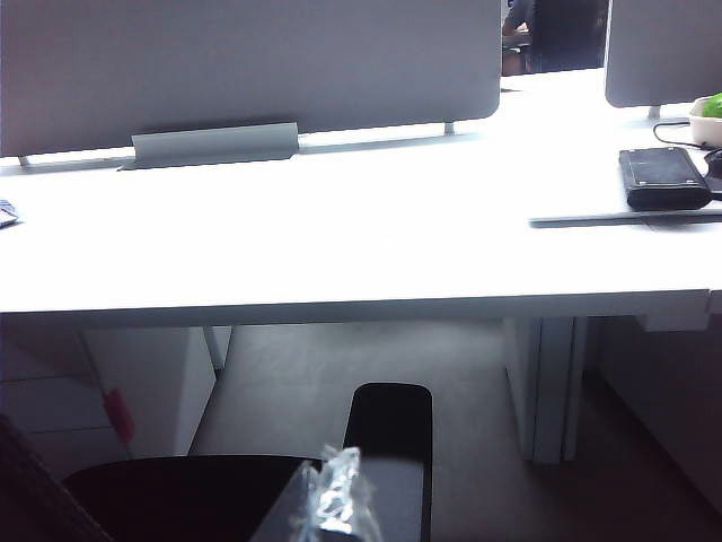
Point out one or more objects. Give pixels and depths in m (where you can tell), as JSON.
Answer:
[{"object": "seat", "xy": [181, 490]}, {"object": "worktop leg", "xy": [552, 384], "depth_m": 1.144}]

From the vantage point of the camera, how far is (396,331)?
5.750ft

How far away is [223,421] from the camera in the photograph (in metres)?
1.425

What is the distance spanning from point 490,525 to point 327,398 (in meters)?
0.562

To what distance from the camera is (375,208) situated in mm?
726

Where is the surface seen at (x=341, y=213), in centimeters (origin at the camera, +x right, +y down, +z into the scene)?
(-3.7, -7.8, 72.1)

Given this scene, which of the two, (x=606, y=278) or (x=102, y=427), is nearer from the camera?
(x=606, y=278)

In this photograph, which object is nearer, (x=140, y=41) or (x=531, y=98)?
(x=140, y=41)

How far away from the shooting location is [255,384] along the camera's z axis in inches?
61.57

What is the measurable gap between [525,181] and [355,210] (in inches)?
10.21

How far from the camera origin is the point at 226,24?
3.419 ft

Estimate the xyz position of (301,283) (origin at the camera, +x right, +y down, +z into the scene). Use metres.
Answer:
(-0.069, 0.015, 0.537)

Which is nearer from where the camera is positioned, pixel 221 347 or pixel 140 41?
pixel 140 41

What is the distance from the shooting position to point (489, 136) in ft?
3.441

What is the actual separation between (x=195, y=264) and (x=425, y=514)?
1.235 feet

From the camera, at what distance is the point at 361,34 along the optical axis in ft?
3.382

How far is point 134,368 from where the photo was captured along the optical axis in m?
1.052

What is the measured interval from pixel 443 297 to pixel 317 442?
3.163 ft
